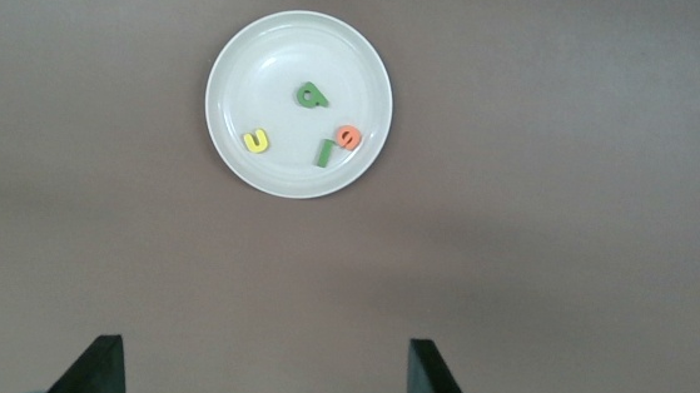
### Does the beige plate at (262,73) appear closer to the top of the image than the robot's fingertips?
Yes.

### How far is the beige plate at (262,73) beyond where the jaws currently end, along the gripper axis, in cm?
It's 38.0 cm.

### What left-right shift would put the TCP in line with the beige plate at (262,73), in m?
Maybe 0.029 m left.

